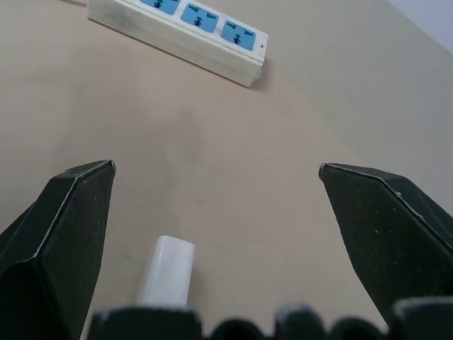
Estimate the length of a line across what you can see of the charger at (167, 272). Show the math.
Real size ≈ 2.2 cm
Endpoints: (146, 269), (191, 276)
Size in pixels = sqrt((191 - 146)^2 + (276 - 269)^2) = 46 px
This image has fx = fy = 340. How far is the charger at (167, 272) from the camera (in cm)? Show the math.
Depth = focal length * real size / size in pixels = 340 * 2.2 / 46 = 16.3 cm
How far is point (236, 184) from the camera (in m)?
0.241
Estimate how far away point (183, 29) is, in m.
0.282
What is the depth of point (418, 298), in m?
0.064
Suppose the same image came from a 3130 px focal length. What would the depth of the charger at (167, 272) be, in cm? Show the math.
Depth = focal length * real size / size in pixels = 3130 * 2.2 / 46 = 149.7 cm
